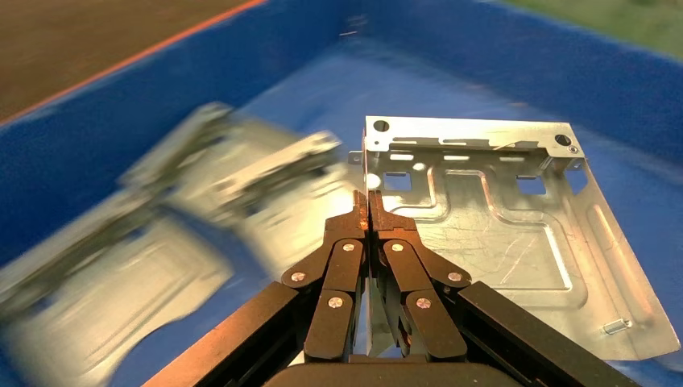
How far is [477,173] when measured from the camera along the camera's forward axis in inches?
7.52

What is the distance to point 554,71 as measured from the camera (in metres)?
0.297

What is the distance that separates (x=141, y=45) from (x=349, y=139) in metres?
0.450

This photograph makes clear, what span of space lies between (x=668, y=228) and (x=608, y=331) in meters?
0.162

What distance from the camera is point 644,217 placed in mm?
255

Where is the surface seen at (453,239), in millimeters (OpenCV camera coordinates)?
(54, 21, 173)

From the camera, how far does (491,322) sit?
83 millimetres

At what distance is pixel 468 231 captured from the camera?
0.574ft

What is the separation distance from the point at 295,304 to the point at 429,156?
0.128 m

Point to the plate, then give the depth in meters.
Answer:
[499, 234], 0.174 meters

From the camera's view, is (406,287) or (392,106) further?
(392,106)

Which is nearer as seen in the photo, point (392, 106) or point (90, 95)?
point (90, 95)

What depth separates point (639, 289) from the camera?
0.480 feet

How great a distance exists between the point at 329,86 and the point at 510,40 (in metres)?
0.171

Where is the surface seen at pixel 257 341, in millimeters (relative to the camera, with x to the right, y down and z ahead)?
(-20, 33, 80)

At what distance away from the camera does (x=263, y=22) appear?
32.3cm

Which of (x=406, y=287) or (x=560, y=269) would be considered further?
(x=560, y=269)

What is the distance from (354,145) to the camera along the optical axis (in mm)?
309
